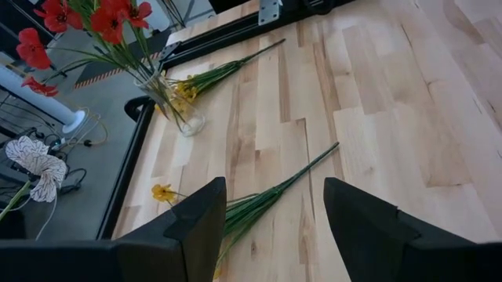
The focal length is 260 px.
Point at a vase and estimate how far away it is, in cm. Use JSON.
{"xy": [176, 108], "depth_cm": 47.2}
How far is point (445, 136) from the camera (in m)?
0.31
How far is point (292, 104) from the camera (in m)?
0.44
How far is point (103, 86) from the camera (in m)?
2.83
